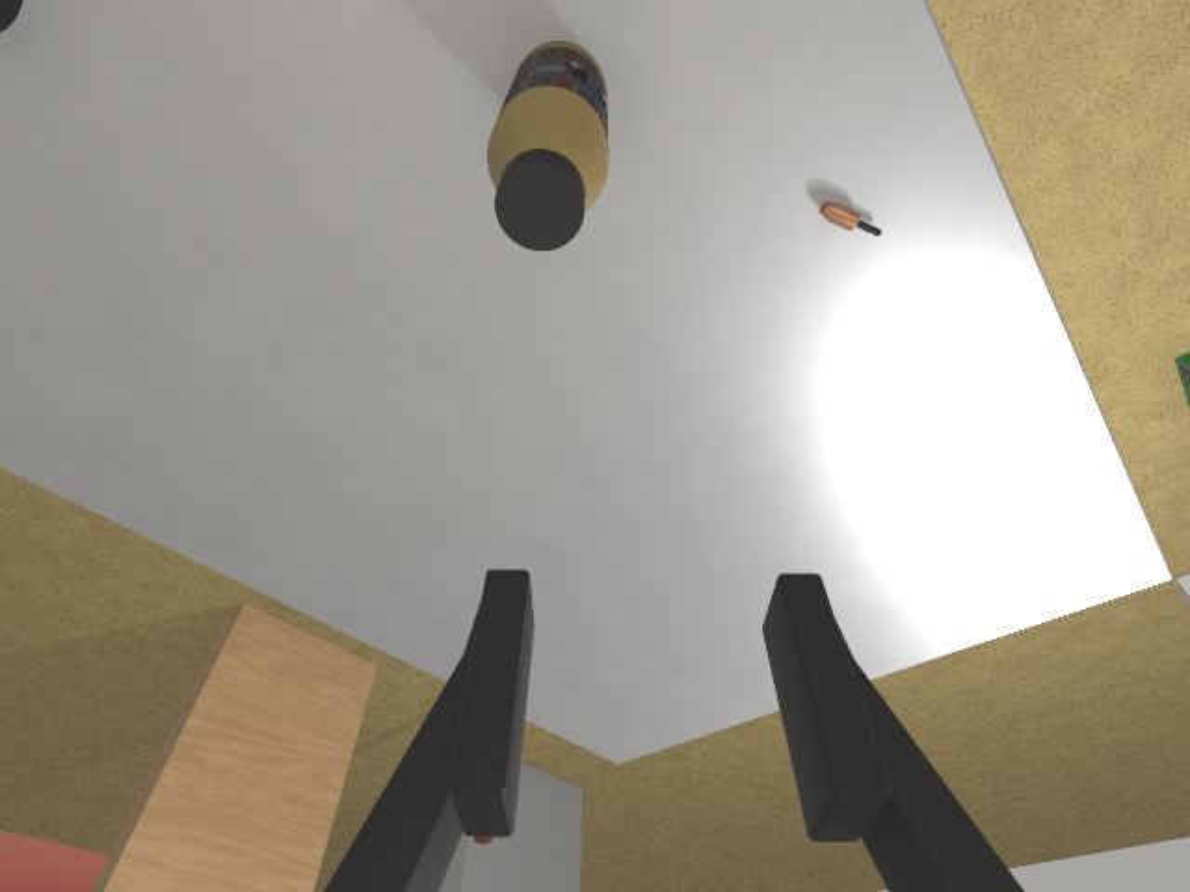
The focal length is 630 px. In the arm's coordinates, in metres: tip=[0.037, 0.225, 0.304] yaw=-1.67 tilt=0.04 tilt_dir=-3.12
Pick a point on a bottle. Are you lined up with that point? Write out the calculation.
Bottle: pixel (549, 145)
Spot straight below the gripper: (618, 127)
Error right in the picture ≈ -0.027 m
Error up in the picture ≈ 0.028 m (measured parallel to the ground, though from here the point appears below the landing spot)
Picture right, in the arm's axes = (cos(yaw), sin(yaw)) = (cos(-1.67), sin(-1.67)) = (-0.099, -0.995)
Picture up, in the arm's axes = (-sin(yaw), cos(yaw)) = (0.995, -0.099)
Move = error right · picture right + error up · picture up = -0.027 · (-0.099, -0.995) + 0.028 · (0.995, -0.099) = (0.031, 0.024) m
New position = tip + move = (0.037, 0.225) + (0.031, 0.024) = (0.068, 0.249) m
Distance to move = √(0.031² + 0.024²) = 0.039 m
Lined up (within 0.02 m)? 0.039 ≥ 0.02, so no
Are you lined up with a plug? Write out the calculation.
Plug: pixel (846, 218)
Spot straight below the gripper: (618, 127)
Error right in the picture ≈ 0.128 m
Error up in the picture ≈ -0.043 m
Picture right, in the arm's axes = (cos(yaw), sin(yaw)) = (cos(-1.67), sin(-1.67)) = (-0.099, -0.995)
Picture up, in the arm's axes = (-sin(yaw), cos(yaw)) = (0.995, -0.099)
Move = error right · picture right + error up · picture up = 0.128 · (-0.099, -0.995) + (-0.043) · (0.995, -0.099) = (-0.055, -0.123) m
New position = tip + move = (0.037, 0.225) + (-0.055, -0.123) = (-0.018, 0.102) m
Distance to move = √((-0.055)² + (-0.123)²) = 0.135 m
Lined up (within 0.02 m)? 0.135 ≥ 0.02, so no
